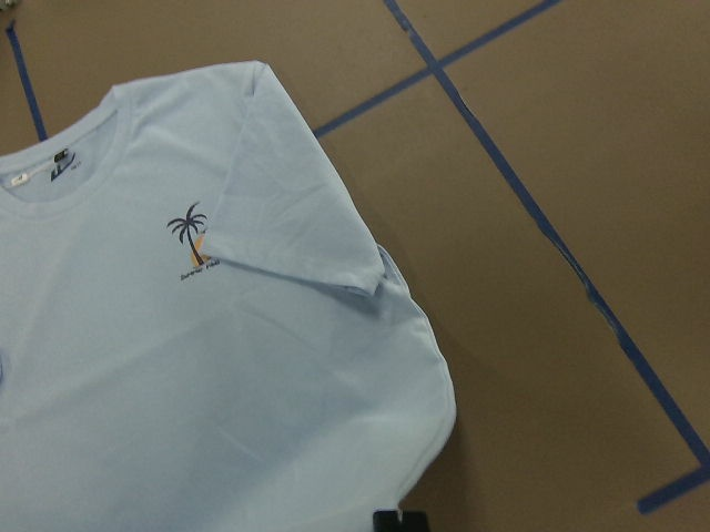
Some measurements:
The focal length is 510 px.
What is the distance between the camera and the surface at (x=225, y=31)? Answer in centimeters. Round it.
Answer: I'd estimate 56 centimeters.
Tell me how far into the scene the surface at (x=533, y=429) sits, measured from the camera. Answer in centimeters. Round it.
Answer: Maybe 39 centimeters.
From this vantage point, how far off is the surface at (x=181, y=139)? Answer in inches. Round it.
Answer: Depth: 21 inches.
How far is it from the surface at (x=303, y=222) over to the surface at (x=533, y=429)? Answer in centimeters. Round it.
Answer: They're about 26 centimeters apart.
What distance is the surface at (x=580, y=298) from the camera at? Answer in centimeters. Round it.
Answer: It's roughly 41 centimeters from the lens.
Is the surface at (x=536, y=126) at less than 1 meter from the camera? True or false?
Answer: True.
